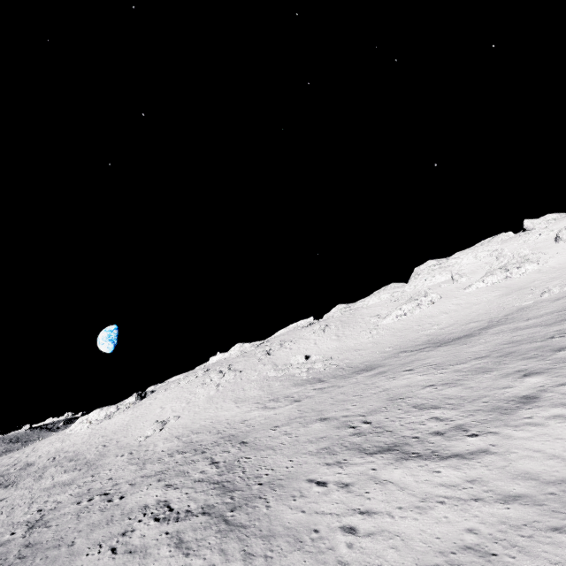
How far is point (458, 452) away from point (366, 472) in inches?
170

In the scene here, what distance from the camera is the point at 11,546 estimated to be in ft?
56.0

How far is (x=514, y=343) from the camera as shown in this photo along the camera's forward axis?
2319 centimetres

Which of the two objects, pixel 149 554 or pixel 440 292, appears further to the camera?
pixel 440 292

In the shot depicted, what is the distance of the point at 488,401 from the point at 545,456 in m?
5.38

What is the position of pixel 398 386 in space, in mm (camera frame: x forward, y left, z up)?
(23406, -9545, -8521)

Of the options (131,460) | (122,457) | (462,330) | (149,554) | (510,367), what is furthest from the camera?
(462,330)

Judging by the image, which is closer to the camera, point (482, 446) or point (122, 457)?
point (482, 446)

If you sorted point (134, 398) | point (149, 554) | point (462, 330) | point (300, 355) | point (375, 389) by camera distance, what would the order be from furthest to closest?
point (134, 398) → point (300, 355) → point (462, 330) → point (375, 389) → point (149, 554)

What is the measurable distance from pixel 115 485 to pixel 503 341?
34.5m

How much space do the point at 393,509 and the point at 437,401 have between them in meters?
9.54

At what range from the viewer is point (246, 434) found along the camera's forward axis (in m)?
24.1

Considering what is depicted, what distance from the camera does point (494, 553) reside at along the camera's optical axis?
8.09 m

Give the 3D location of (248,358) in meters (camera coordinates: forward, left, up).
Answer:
(53.06, 6.55, -14.18)

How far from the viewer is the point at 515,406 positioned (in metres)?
14.8

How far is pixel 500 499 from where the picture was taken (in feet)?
32.3

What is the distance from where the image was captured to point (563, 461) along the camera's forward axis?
1047 cm

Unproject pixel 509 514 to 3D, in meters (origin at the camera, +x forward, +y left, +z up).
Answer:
(9.17, -7.35, -7.50)

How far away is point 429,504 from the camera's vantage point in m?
10.6

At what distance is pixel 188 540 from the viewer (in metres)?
12.5

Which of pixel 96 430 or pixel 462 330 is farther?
pixel 96 430

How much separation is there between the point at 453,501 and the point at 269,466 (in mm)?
10180

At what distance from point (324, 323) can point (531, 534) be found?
175 ft
